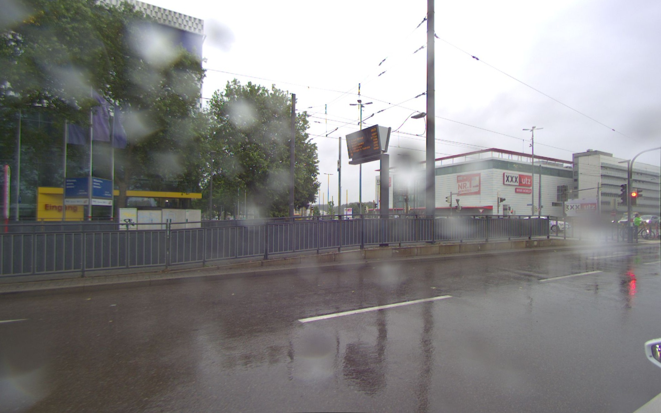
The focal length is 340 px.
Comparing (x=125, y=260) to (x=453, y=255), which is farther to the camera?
(x=453, y=255)

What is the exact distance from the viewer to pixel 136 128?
109 ft

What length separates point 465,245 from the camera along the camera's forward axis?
1183 cm

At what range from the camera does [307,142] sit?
42.3m

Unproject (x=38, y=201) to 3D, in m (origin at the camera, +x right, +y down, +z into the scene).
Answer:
(-38.11, -0.95, 43.80)

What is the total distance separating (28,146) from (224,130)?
17500 millimetres

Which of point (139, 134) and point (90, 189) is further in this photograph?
point (139, 134)

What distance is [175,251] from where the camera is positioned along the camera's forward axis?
280 inches

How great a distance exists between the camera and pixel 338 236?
364 inches

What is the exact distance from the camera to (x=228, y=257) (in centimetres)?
793

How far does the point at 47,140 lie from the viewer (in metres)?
30.0

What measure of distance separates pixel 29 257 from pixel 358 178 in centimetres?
3396

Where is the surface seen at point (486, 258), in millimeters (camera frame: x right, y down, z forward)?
(5651, 1737, 12459)

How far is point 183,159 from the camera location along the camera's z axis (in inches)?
1234

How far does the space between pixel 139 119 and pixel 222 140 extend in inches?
374

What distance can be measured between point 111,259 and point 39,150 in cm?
3062

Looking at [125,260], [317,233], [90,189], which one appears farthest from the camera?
[90,189]

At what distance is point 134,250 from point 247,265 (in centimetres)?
225

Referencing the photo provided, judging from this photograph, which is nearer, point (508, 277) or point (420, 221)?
point (420, 221)

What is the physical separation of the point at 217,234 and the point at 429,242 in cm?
663

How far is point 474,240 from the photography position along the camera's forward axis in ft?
39.5

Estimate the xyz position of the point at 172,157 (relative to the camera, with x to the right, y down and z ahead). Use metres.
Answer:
(-15.22, -4.68, 32.25)

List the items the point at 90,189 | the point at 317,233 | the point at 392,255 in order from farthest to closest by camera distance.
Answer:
1. the point at 90,189
2. the point at 392,255
3. the point at 317,233
